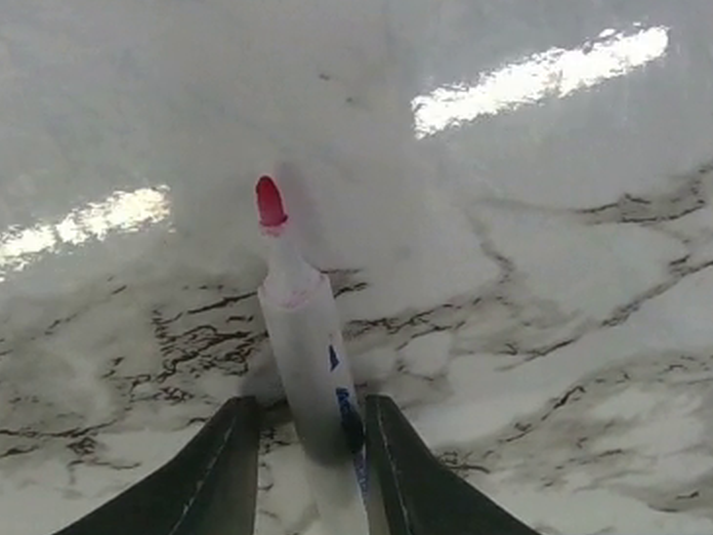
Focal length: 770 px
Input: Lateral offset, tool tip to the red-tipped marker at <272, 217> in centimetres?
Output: left: 0.5
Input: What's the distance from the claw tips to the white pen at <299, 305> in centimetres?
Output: 2.5
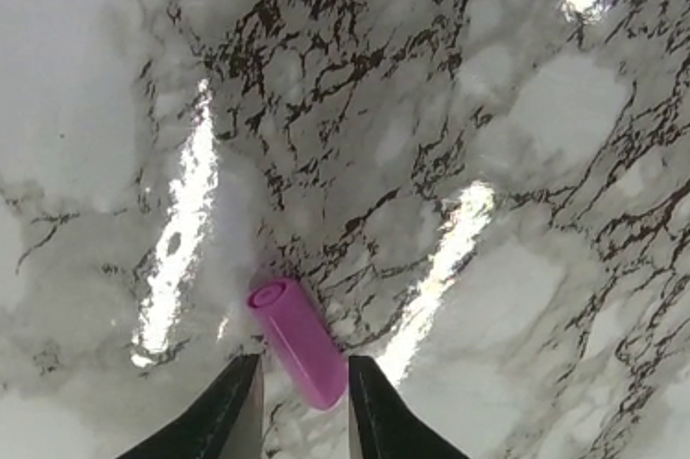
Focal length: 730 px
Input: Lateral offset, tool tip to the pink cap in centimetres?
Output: left: 0.3
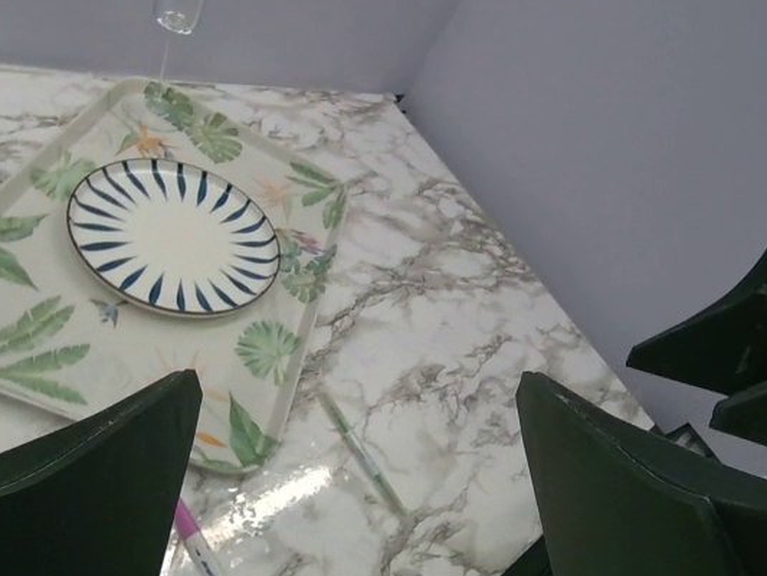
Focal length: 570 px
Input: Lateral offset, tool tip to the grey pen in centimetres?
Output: left: 4.3
